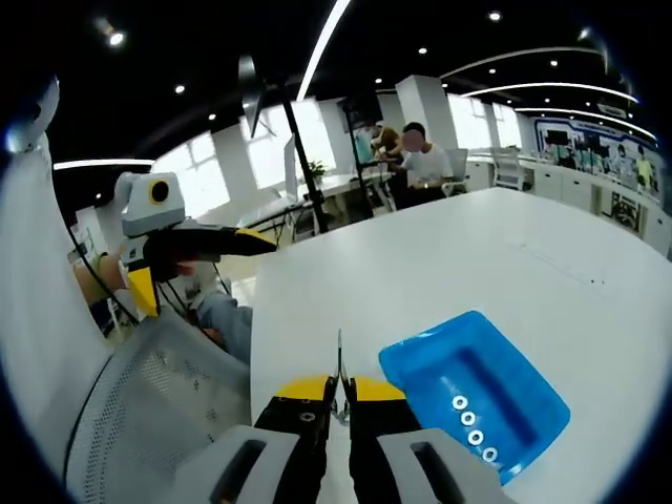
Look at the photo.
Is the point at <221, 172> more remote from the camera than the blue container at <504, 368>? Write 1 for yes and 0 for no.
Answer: 1
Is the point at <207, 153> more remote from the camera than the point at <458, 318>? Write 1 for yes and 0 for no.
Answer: 1
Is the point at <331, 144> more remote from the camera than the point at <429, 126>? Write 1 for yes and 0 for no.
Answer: 1
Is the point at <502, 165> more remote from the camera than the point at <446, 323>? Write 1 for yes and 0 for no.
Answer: 1
